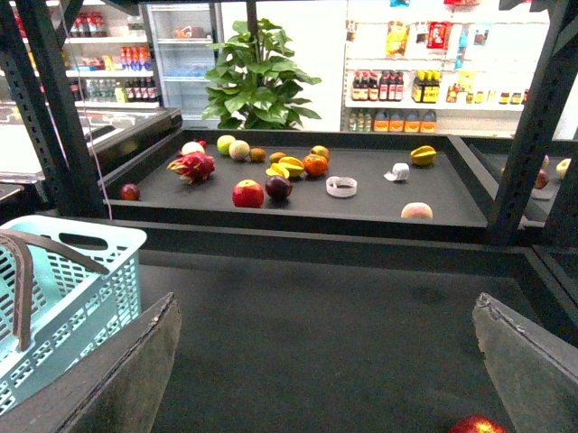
Estimate the distance from the camera to the small smooth yellow-orange fruit @ (x=321, y=150).
The z-distance from the camera to the small smooth yellow-orange fruit @ (x=321, y=150) is 135.3 centimetres.

Estimate the distance from the camera to the ridged yellow star-shaped fruit @ (x=289, y=168).
The z-distance from the camera to the ridged yellow star-shaped fruit @ (x=289, y=168) is 126.8 centimetres.

Estimate the distance from the camera to the surface at (x=330, y=320).
The z-distance from the camera to the surface at (x=330, y=320) is 69.2 centimetres.

Estimate the distance from the camera to the raised black tray @ (x=470, y=193).
The z-distance from the camera to the raised black tray @ (x=470, y=193) is 112.4 centimetres.

